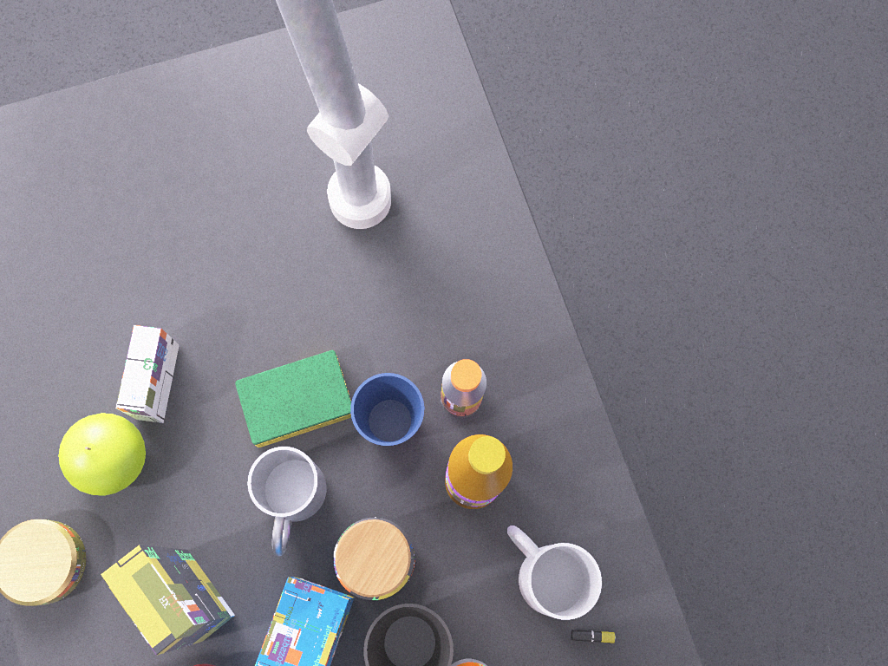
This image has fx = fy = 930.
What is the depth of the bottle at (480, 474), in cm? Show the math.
Physical size: about 5.8 cm
Endpoints: (454, 448), (499, 493)
Apparent size = sqrt((499 - 454)^2 + (493 - 448)^2) = 64 px
Distance from the camera = focal length * physical size / apparent size = 930 * 5.8 / 64 = 84.3 cm
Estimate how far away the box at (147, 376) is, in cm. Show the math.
Physical size: about 9.5 cm
Endpoints: (139, 418), (157, 327)
Apparent size = sqrt((157 - 139)^2 + (418 - 327)^2) = 93 px
Distance from the camera = focal length * physical size / apparent size = 930 * 9.5 / 93 = 95.0 cm
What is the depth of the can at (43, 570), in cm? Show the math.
Physical size: about 8.3 cm
Endpoints: (43, 519), (43, 604)
Apparent size = 604 - 519 = 85 px
Distance from the camera = focal length * physical size / apparent size = 930 * 8.3 / 85 = 90.8 cm
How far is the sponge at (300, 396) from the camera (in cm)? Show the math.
Physical size: about 11.0 cm
Endpoints: (245, 414), (345, 383)
Apparent size = sqrt((345 - 245)^2 + (414 - 383)^2) = 105 px
Distance from the camera = focal length * physical size / apparent size = 930 * 11.0 / 105 = 97.4 cm
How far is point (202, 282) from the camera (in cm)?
104.6
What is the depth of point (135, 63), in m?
1.809
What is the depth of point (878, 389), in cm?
167.8
